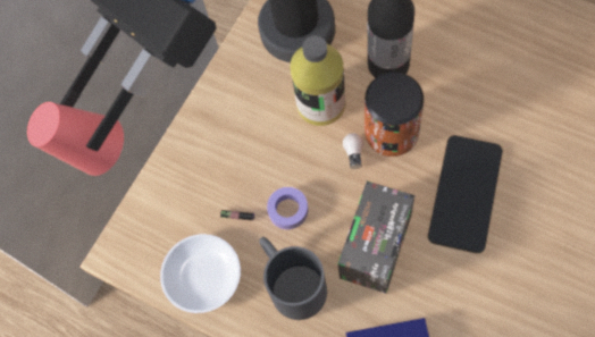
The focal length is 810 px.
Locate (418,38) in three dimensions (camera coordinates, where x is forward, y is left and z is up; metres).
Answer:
(1.158, -0.174, 0.187)

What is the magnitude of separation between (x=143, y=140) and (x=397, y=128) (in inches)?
38.94

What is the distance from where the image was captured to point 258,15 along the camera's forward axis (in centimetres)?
119.3

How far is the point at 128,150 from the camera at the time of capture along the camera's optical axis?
1.83 m

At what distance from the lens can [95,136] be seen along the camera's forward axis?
820 millimetres

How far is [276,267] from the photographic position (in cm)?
100.3

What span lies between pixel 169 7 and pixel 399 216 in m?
0.38

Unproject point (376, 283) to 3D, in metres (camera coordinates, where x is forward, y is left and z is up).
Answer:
(0.991, -0.096, -0.140)

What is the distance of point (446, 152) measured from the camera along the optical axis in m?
1.08

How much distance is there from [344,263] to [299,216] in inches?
4.45

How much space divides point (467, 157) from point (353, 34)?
9.76 inches

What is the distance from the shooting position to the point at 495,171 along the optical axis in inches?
41.94

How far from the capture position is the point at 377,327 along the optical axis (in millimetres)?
988

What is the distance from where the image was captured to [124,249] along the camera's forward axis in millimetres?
1076

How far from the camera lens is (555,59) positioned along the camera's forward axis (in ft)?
3.70

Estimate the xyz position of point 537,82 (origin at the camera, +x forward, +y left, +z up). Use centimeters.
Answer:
(111.8, -33.4, 12.0)
